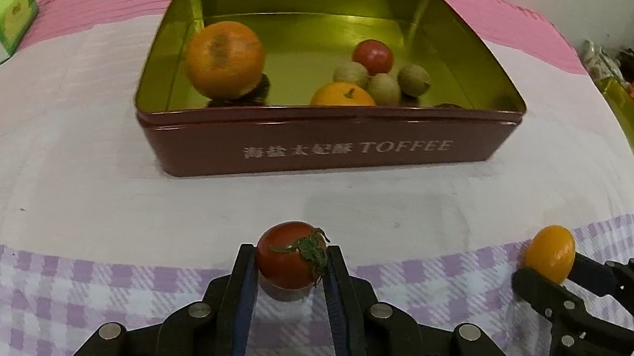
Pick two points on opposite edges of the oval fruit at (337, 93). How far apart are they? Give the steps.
Actual size ≈ 3.0 cm
Endpoints: (314, 93), (368, 93)
Size in the image = 368 - 314 = 54 px
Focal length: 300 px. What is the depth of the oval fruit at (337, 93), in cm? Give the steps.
Depth = focal length × actual size / size in the image = 300 × 3.0 / 54 = 16.7 cm
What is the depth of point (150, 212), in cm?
15.0
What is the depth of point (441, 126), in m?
0.145
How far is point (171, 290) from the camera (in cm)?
13.0
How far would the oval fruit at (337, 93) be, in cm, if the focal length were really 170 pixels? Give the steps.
Depth = focal length × actual size / size in the image = 170 × 3.0 / 54 = 9.4 cm
